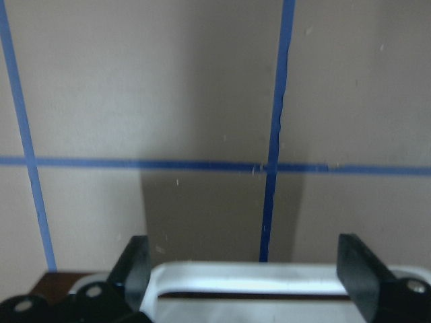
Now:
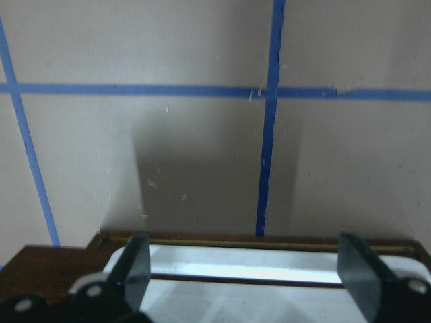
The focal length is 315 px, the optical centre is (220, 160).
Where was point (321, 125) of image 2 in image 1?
[315, 195]
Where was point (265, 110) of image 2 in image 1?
[266, 182]
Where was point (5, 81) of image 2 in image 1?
[22, 155]
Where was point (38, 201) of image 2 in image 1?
[43, 265]
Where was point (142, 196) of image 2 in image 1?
hidden
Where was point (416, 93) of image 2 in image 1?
[394, 168]
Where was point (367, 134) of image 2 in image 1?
[354, 203]
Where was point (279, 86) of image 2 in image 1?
[279, 162]
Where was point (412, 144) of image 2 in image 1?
[393, 210]
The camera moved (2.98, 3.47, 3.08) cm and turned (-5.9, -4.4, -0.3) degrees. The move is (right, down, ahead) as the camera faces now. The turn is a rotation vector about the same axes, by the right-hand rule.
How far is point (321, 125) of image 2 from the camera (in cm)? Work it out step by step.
Same point in image 1: (315, 195)
Lens distortion: small
Without the rotation = (315, 195) rotated by (5.9, 4.4, 0.3) degrees = (341, 163)
Disparity in y = 163 - 125 = 38 px
Pixels from centre = 163 - 160 = 3 px
Depth = (focal length × move down - pixels from centre × move ahead) / disparity = (315 × 3.47 - 3 × 3.08) / 38 = (1093.05 - 9.24) / 38 = 1083.81 / 38 = 28.5 cm
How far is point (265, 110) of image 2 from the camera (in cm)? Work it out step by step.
Same point in image 1: (266, 182)
Lens distortion: small
Without the rotation = (266, 182) rotated by (5.9, 4.4, 0.3) degrees = (291, 150)
Disparity in y = 150 - 110 = 40 px
Pixels from centre = 150 - 160 = -10 px
Depth = (focal length × move down - pixels from centre × move ahead) / disparity = (315 × 3.47 - (-10) × 3.08) / 40 = (1093.05 - (-30.8)) / 40 = 1123.85 / 40 = 28.1 cm
